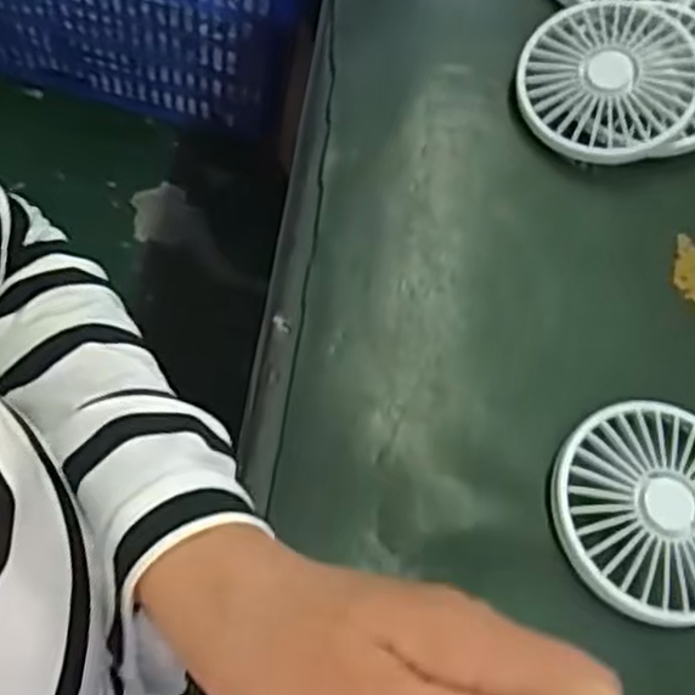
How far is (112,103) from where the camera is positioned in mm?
1257

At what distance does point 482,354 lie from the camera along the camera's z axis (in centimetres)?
38.5

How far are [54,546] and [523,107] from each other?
31.2cm

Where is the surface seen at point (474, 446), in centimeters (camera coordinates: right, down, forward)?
(5.3, 4.1, 36.5)

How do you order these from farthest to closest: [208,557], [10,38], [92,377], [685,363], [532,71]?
[10,38], [532,71], [685,363], [92,377], [208,557]

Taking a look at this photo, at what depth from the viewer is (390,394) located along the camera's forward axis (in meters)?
0.369

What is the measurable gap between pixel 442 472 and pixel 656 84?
22.3cm

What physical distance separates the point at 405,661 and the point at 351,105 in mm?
299

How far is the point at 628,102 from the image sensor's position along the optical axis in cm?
42.7

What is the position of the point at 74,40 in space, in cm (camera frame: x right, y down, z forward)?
(-36.9, -41.6, 115.7)

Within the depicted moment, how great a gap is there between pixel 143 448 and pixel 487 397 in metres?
0.164

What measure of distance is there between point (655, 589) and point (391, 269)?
0.564 ft

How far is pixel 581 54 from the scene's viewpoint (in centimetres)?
43.5

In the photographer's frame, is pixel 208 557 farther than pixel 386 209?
No

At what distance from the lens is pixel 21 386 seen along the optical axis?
292 millimetres

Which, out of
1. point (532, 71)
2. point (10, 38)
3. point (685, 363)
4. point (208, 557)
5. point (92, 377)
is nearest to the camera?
point (208, 557)

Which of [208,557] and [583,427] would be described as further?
[583,427]

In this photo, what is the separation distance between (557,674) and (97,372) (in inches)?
6.94

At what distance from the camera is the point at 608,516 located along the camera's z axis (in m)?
0.345

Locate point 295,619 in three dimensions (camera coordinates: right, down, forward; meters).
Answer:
(-0.013, 0.067, 0.215)

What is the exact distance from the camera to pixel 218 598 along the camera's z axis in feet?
0.747

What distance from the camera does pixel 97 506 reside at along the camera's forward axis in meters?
0.268

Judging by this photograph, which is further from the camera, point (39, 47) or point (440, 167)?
point (39, 47)
